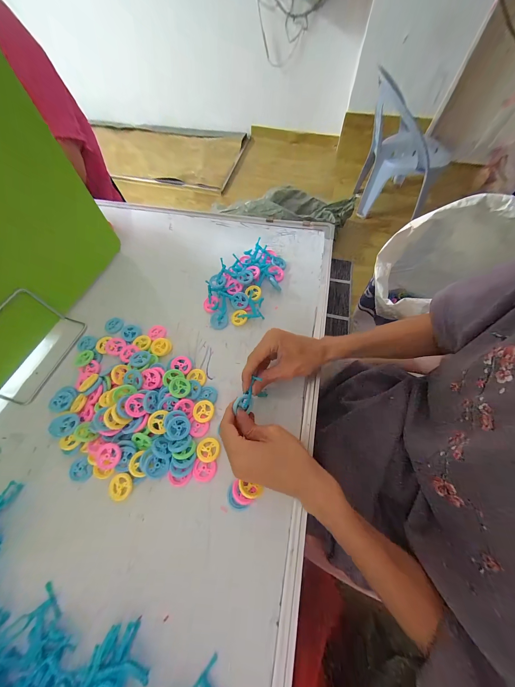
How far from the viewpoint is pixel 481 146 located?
1447 millimetres

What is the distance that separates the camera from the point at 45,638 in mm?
217

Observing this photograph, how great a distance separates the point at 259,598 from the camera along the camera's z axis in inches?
11.15

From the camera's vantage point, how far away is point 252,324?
39.1 centimetres

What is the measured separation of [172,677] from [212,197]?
1726 millimetres

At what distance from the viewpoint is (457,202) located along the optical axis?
41.3 cm

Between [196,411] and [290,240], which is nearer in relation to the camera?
[196,411]

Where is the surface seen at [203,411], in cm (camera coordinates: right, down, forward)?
(-7.5, 9.5, 31.7)

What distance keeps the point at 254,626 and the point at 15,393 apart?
1.468ft

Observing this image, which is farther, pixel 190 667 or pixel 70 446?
pixel 70 446

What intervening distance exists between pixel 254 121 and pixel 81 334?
251.3 centimetres

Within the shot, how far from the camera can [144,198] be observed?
1482mm

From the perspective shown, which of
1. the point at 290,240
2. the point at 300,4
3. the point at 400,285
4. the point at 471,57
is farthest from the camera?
the point at 471,57

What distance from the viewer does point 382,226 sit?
1.280m

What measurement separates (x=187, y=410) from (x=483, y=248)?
2.463 feet

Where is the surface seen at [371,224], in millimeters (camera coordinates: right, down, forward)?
(630, -663, 1264)

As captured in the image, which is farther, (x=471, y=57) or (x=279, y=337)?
(x=471, y=57)

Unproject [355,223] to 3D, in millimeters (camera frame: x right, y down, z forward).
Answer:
(537, -656, 1244)

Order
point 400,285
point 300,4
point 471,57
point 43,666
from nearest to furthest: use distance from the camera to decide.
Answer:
point 43,666 → point 400,285 → point 300,4 → point 471,57

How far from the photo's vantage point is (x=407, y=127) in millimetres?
1097

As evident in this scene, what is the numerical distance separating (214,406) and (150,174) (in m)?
1.825

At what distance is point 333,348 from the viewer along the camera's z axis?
0.305 m

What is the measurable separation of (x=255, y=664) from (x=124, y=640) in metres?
0.134
